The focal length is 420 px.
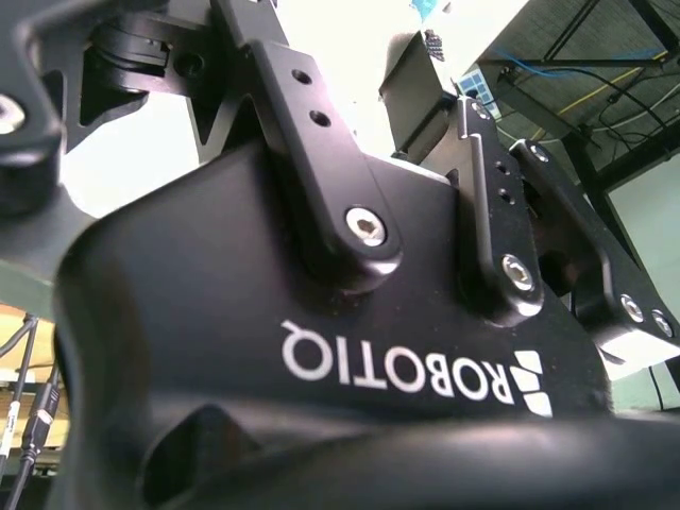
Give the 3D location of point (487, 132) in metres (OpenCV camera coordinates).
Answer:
(0.044, -0.036, 0.124)

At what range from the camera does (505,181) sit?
0.359ft

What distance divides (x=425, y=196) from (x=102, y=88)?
0.089 meters

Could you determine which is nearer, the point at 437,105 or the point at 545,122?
the point at 437,105

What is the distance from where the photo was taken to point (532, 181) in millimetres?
131

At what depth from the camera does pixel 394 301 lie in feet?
0.254

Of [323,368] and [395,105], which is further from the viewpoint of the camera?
[395,105]

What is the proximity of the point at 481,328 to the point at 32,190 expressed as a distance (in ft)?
0.277

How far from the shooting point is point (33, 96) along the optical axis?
0.066m

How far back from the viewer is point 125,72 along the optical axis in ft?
0.356

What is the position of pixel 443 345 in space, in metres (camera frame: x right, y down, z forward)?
(0.019, 0.017, 0.077)

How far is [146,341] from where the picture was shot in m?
0.055

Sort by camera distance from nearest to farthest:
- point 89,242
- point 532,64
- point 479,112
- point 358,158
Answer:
point 89,242 < point 358,158 < point 479,112 < point 532,64

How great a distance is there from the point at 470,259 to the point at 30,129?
8.1 centimetres

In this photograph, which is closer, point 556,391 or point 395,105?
point 556,391

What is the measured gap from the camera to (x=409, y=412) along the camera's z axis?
6.6 centimetres

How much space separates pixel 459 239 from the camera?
0.316 ft

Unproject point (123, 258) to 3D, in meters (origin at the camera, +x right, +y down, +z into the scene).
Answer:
(-0.031, 0.001, 0.060)

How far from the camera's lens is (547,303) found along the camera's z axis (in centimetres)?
9.9

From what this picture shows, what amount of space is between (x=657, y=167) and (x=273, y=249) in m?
1.537

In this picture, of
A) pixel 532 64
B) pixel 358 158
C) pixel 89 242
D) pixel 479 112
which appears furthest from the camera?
pixel 532 64

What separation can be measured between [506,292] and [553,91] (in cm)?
145.5

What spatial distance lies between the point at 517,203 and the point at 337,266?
0.198ft
